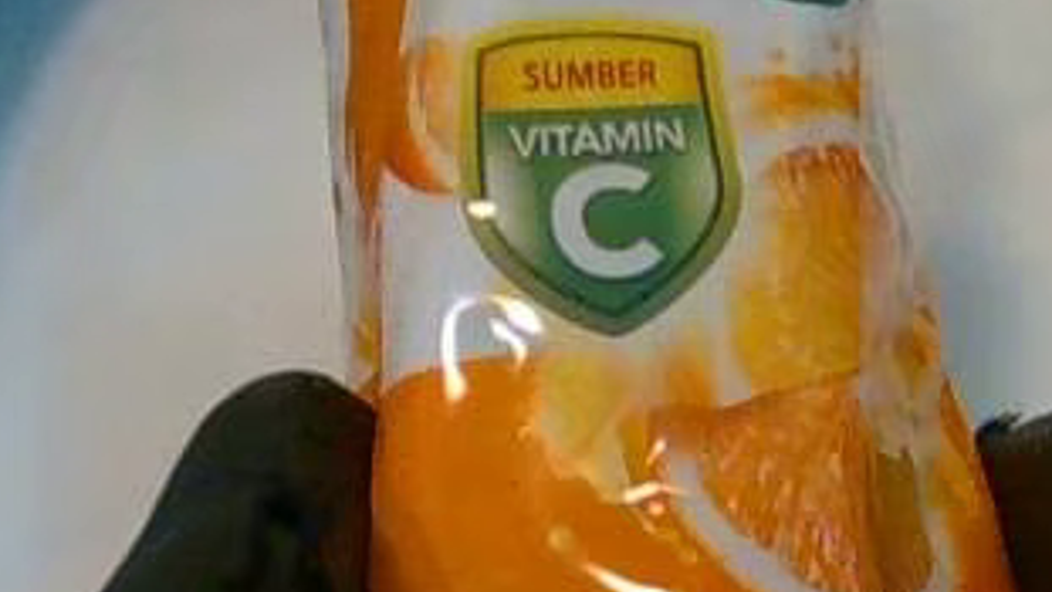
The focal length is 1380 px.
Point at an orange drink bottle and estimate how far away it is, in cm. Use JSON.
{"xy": [657, 312], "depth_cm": 8.6}
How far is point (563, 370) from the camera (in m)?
0.086
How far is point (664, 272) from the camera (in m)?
0.087
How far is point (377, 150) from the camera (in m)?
0.098
